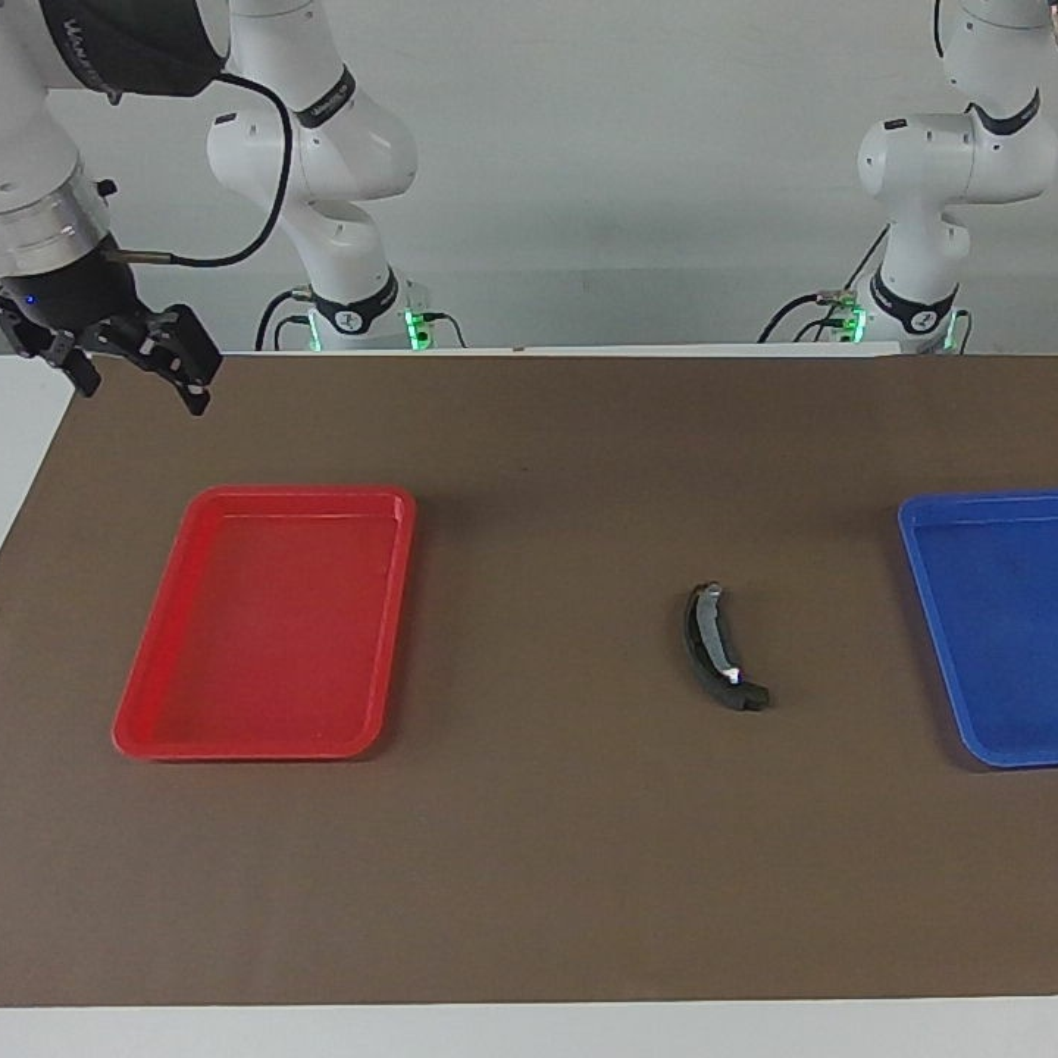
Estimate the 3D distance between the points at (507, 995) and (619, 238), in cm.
145.1
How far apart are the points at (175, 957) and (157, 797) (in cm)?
15.5
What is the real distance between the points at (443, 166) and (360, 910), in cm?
134.4
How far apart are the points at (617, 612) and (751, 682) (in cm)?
16.9
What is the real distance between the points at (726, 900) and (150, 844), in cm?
54.7
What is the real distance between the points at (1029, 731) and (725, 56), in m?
1.21
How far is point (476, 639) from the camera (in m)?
0.99
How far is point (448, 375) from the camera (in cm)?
122.0
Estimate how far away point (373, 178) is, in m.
1.11
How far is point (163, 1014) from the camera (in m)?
0.77
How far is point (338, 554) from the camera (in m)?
1.05
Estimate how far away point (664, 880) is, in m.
0.84
